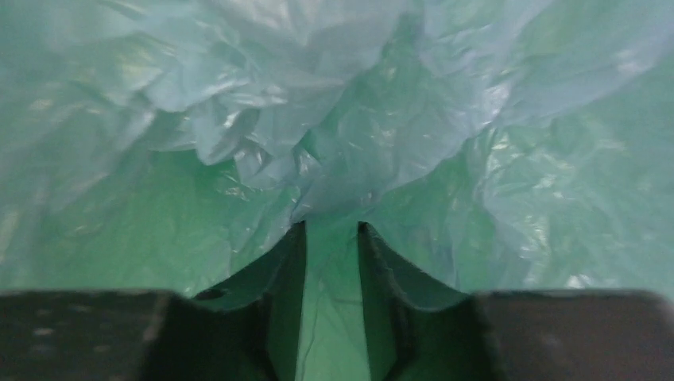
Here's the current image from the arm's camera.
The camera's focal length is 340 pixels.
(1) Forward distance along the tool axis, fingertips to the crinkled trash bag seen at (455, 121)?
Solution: The approach-axis offset between the TCP and the crinkled trash bag is 0.044 meters.
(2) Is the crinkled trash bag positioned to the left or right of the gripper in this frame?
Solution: With respect to the fingers, the crinkled trash bag is located on the right.
